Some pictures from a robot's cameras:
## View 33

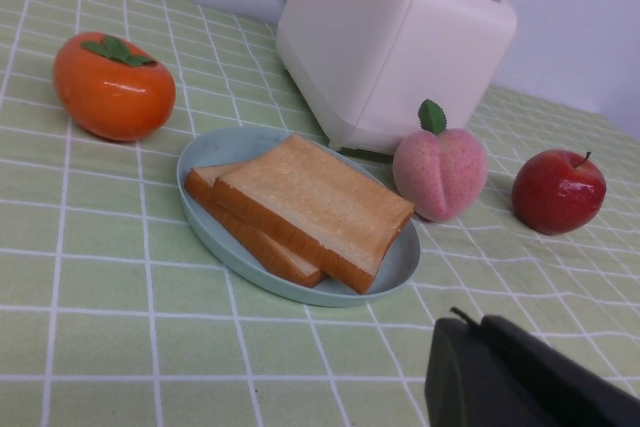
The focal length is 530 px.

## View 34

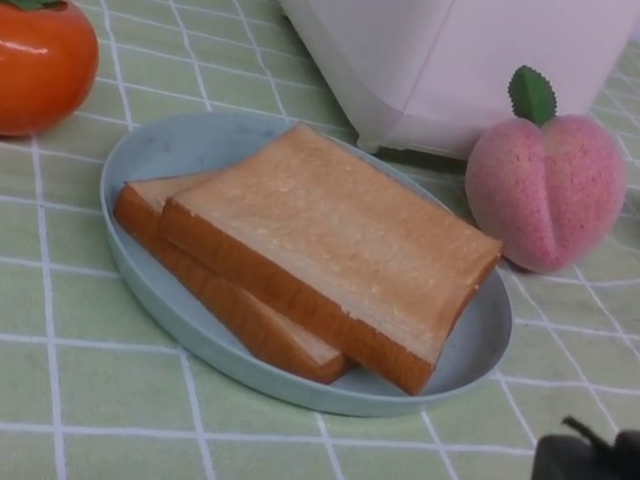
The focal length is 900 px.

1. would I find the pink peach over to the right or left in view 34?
right
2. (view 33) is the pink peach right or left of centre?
right
